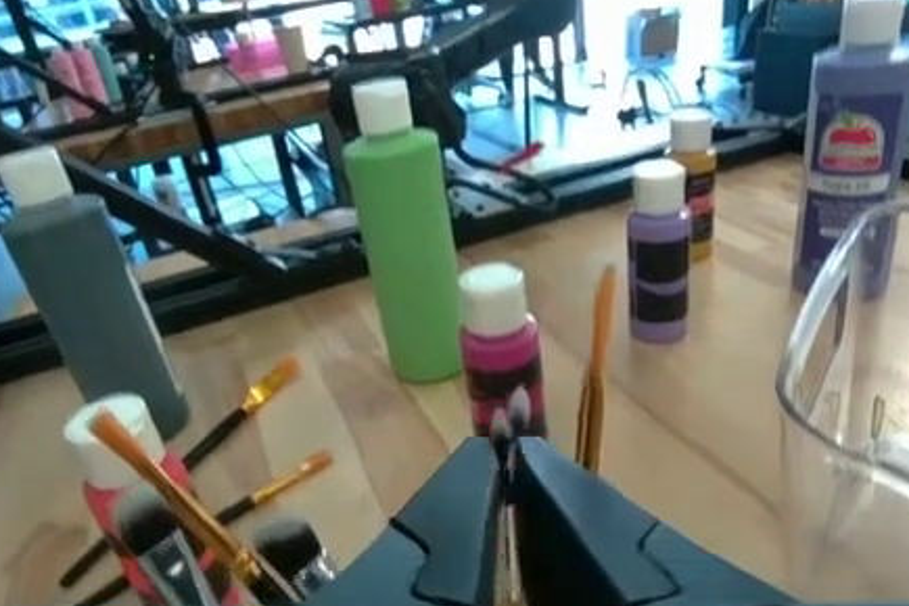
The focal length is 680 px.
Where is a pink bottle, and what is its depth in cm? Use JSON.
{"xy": [500, 333], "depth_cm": 27.6}
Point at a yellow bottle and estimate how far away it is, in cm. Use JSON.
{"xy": [690, 122], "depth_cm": 43.5}
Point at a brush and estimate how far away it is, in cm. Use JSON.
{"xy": [281, 375], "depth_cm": 42.2}
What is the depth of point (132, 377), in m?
0.36
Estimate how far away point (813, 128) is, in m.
0.37
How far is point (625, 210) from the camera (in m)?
0.57
